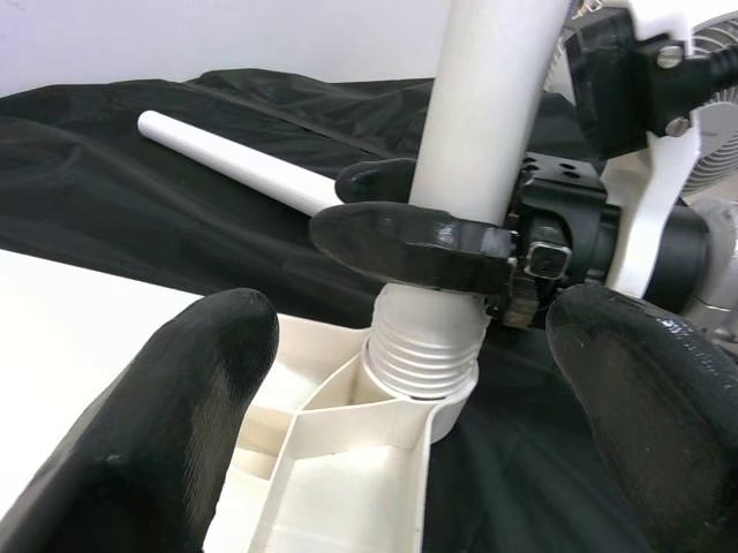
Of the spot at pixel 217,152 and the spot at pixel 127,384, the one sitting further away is the spot at pixel 217,152.
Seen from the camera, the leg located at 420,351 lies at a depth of 7.7 inches.
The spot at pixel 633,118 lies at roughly 5.2 inches from the camera.
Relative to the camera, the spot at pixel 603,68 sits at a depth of 4.9 inches.
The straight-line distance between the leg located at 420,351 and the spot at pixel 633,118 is 4.5 inches.
